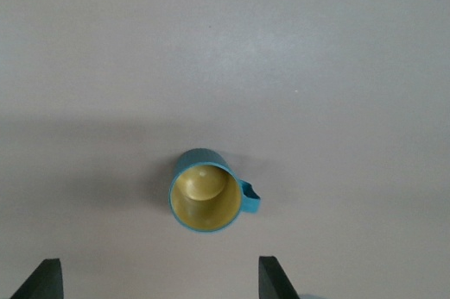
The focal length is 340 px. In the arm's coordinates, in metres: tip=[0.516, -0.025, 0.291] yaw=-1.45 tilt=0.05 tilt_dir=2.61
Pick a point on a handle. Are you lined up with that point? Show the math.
Handle: pixel (250, 200)
Where the gripper would land: (179, 152)
Error right in the picture ≈ 0.084 m
Error up in the picture ≈ -0.042 m
Picture right, in the arm's axes = (cos(yaw), sin(yaw)) = (cos(-1.45), sin(-1.45)) = (0.121, -0.993)
Picture up, in the arm's axes = (-sin(yaw), cos(yaw)) = (0.993, 0.121)
Move = error right · picture right + error up · picture up = 0.084 · (0.121, -0.993) + (-0.042) · (0.993, 0.121) = (-0.032, -0.088) m
New position = tip + move = (0.516, -0.025) + (-0.032, -0.088) = (0.484, -0.113) m
Distance to move = √((-0.032)² + (-0.088)²) = 0.094 m
Lined up (within 0.02 m)? 0.094 ≥ 0.02, so no
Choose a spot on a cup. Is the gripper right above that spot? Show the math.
Cup: pixel (208, 196)
Where the gripper would land: (179, 152)
Error right in the picture ≈ 0.040 m
Error up in the picture ≈ -0.061 m
Picture right, in the arm's axes = (cos(yaw), sin(yaw)) = (cos(-1.45), sin(-1.45)) = (0.121, -0.993)
Picture up, in the arm's axes = (-sin(yaw), cos(yaw)) = (0.993, 0.121)
Move = error right · picture right + error up · picture up = 0.040 · (0.121, -0.993) + (-0.061) · (0.993, 0.121) = (-0.056, -0.047) m
New position = tip + move = (0.516, -0.025) + (-0.056, -0.047) = (0.460, -0.072) m
Distance to move = √((-0.056)² + (-0.047)²) = 0.073 m
Lined up (within 0.02 m)? 0.073 ≥ 0.02, so no
